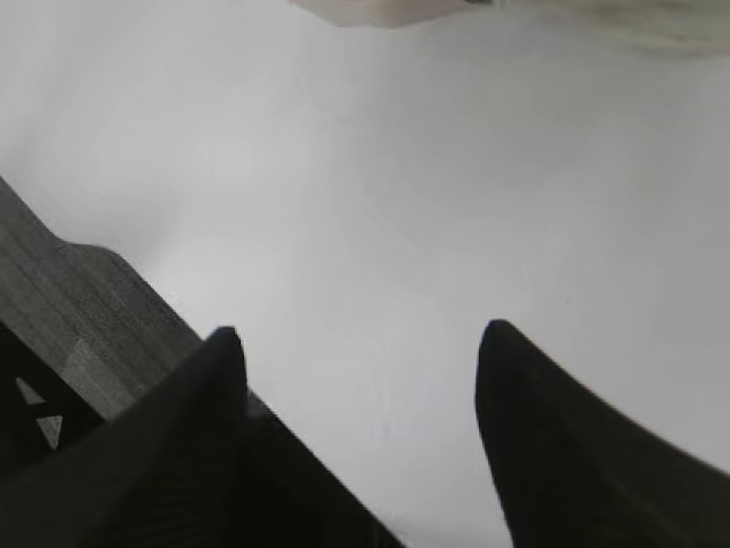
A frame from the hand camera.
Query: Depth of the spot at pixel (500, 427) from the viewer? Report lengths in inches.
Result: approx. 4 inches
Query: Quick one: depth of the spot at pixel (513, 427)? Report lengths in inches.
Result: approx. 4 inches
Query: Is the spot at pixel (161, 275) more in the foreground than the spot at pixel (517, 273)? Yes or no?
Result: no
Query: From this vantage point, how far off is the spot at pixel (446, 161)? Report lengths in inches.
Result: approx. 9 inches
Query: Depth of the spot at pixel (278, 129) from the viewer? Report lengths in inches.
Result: approx. 11 inches
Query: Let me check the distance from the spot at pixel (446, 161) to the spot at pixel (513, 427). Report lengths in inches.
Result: approx. 6 inches
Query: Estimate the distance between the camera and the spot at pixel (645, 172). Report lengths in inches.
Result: approx. 8 inches
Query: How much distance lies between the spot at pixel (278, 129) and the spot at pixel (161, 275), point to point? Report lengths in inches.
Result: approx. 4 inches
